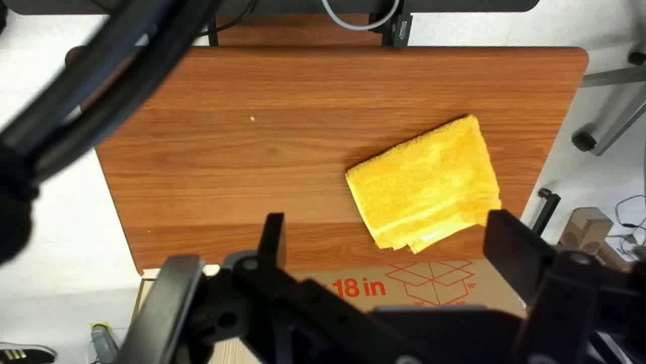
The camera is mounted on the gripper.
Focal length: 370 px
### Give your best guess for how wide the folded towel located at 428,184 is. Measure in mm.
about 186 millimetres

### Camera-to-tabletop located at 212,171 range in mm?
about 487 millimetres

